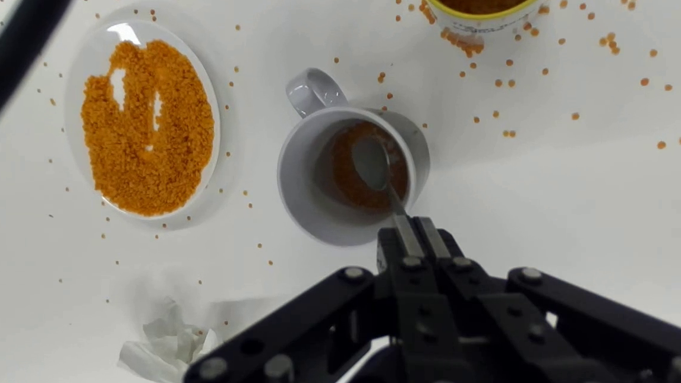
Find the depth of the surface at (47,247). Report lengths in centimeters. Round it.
The camera is 48 centimeters from the surface at (47,247).

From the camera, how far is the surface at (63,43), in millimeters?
Close to 421 millimeters.

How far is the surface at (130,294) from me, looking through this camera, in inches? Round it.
It's about 18 inches away.

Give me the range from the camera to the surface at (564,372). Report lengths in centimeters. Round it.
Looks like 8 centimeters.

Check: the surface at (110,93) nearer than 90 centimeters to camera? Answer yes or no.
yes

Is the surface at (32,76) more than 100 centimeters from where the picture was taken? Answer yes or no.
no

